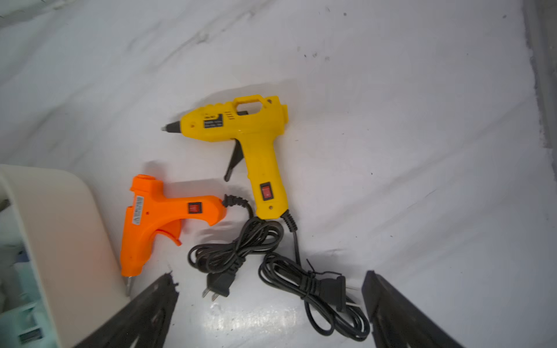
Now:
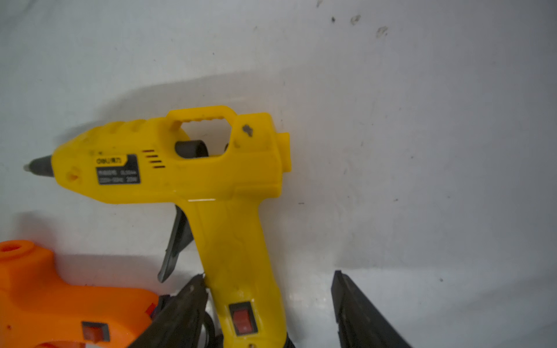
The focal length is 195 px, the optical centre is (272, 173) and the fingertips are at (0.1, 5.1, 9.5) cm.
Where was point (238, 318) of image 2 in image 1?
[264, 191]
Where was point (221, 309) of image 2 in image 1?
[255, 188]
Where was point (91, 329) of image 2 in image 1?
[193, 205]
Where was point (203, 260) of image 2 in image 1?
[247, 163]
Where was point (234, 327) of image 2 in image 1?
[262, 196]
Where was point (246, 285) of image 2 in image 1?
[268, 173]
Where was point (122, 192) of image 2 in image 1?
[214, 132]
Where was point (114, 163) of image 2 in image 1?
[212, 118]
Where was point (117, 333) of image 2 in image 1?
[206, 207]
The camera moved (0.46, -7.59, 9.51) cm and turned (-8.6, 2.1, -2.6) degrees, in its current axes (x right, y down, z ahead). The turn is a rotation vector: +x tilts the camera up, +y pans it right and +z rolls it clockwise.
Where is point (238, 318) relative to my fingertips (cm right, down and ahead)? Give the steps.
Match in image 1: (264, 191)
Lens distortion: small
Without the rotation = (264, 191) rotated by (8.6, -2.1, 2.6) degrees = (257, 161)
Disparity in y = 161 - 318 = -157 px
Pixels from centre = 161 - 173 = -12 px
Depth = (focal length × move down - pixels from centre × move ahead) / disparity = (195 × (-7.59) - (-12) × 9.51) / (-157) = (-1480.05 - (-114.12)) / (-157) = -1365.93 / (-157) = 8.7 cm
Right of the camera ≈ -1.5 cm
Down from the camera ≈ 6.1 cm
From the fingertips = (right, down, depth) - fingertips = (-1.5, 6.1, 8.7) - (0.1, 5.1, 9.5) = (-1.6, 1.0, -0.8) cm
Is that point where the fingertips would close? yes
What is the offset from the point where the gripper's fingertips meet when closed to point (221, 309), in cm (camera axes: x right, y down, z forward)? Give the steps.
Match in image 1: (255, 188)
Lens distortion: small
Without the rotation = (255, 188) rotated by (8.6, -2.1, 2.6) degrees = (248, 158)
Disparity in y = 158 - 309 = -151 px
Pixels from centre = 158 - 173 = -15 px
Depth = (focal length × move down - pixels from centre × move ahead) / disparity = (195 × (-7.59) - (-15) × 9.51) / (-151) = (-1480.05 - (-142.65)) / (-151) = -1337.4 / (-151) = 8.9 cm
Right of the camera ≈ -2.3 cm
Down from the camera ≈ 5.8 cm
From the fingertips = (right, down, depth) - fingertips = (-2.3, 5.8, 8.9) - (0.1, 5.1, 9.5) = (-2.4, 0.7, -0.6) cm
Is that point where the fingertips would close? maybe
